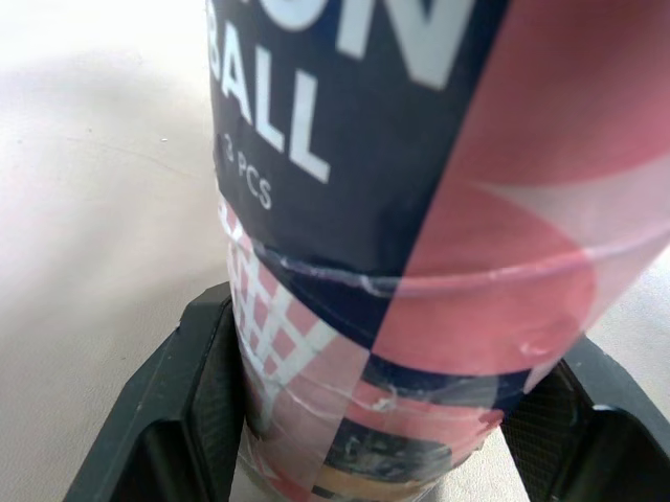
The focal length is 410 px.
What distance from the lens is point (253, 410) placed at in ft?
0.233

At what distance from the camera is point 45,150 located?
0.132 meters

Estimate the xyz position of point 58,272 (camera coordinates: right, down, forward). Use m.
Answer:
(-0.071, 0.006, 0.106)

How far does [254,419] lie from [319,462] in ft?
0.047

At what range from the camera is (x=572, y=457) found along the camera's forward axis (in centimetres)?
6.2

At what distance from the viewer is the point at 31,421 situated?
0.084 metres

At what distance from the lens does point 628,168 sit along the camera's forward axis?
43 mm

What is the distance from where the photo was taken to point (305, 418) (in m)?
0.062

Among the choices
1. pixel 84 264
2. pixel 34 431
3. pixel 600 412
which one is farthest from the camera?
pixel 84 264

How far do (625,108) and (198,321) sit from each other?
0.064m

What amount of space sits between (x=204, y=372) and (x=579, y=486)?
0.060m

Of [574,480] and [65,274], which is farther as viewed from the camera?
[65,274]

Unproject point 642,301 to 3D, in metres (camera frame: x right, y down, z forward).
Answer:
(0.092, 0.016, 0.123)

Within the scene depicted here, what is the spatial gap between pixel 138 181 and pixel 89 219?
0.066 ft

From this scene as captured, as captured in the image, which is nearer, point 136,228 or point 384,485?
point 384,485

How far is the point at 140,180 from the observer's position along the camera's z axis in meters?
0.132

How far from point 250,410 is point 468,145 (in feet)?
0.189

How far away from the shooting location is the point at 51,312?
3.88 inches

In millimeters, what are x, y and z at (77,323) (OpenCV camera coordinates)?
(-62, 18, 98)

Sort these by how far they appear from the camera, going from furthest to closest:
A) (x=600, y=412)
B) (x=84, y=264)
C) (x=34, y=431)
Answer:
1. (x=84, y=264)
2. (x=34, y=431)
3. (x=600, y=412)

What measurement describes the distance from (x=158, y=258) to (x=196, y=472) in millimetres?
67

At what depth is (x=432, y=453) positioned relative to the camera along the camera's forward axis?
0.208 ft

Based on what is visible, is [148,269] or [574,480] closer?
[574,480]
